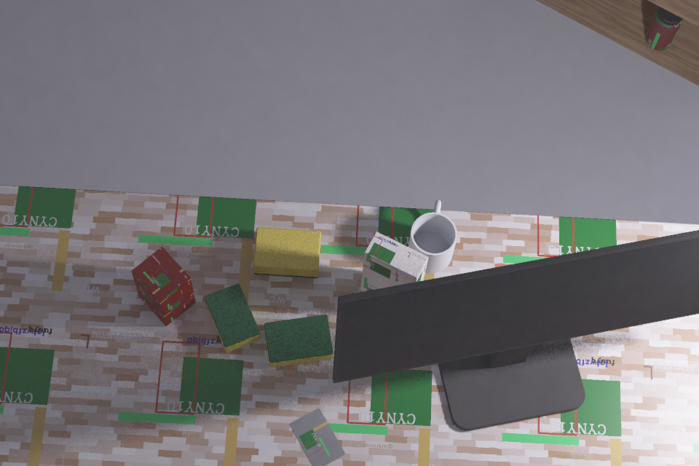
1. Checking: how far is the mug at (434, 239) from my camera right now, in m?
2.40 meters.
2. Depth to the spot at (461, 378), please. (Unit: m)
2.30 meters.
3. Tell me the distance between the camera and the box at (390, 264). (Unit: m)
2.19 meters.
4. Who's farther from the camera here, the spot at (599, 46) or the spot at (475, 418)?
The spot at (599, 46).
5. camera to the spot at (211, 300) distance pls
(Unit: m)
2.31 meters.
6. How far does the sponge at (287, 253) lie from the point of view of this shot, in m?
2.34 meters.
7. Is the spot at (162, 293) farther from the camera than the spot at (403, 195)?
No.
